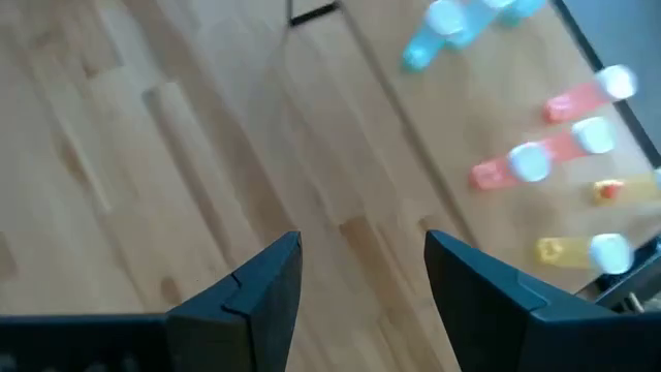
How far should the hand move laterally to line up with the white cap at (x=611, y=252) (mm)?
177 mm right
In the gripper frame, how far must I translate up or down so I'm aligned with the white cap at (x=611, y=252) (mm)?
67 mm down
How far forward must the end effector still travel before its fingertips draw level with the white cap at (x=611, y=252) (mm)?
Approx. 101 mm
